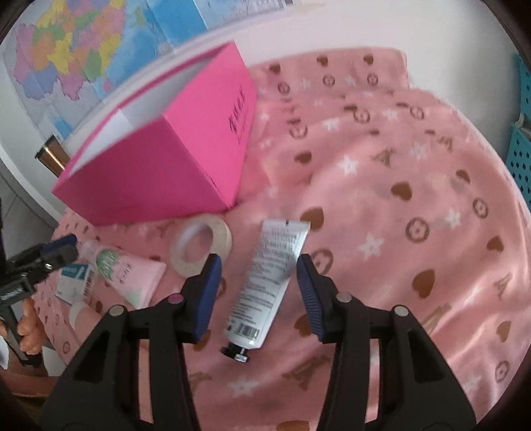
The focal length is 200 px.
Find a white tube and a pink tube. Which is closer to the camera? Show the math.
White tube: at (269, 285), depth ≈ 11.6 cm
Pink tube: at (128, 277), depth ≈ 15.6 cm
Comparison: 11.6 < 15.6
Closer: white tube
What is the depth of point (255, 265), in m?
0.128
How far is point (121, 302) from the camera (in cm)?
16.2
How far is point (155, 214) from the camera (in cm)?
20.4
